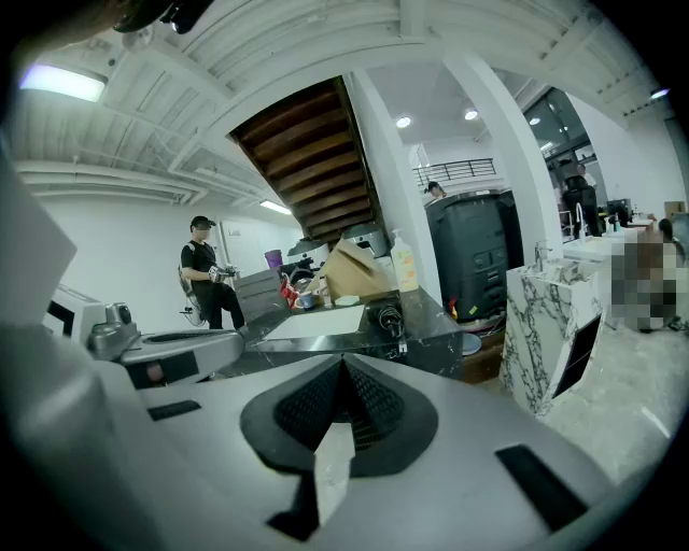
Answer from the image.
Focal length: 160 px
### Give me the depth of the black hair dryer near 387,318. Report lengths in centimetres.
45.8 centimetres

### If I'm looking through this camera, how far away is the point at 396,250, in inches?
30.0 inches

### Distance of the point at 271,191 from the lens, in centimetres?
297.2 centimetres

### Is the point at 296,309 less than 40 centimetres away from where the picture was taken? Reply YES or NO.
NO

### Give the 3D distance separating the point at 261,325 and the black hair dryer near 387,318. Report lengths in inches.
27.7 inches

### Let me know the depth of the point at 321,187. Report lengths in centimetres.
220.6 centimetres

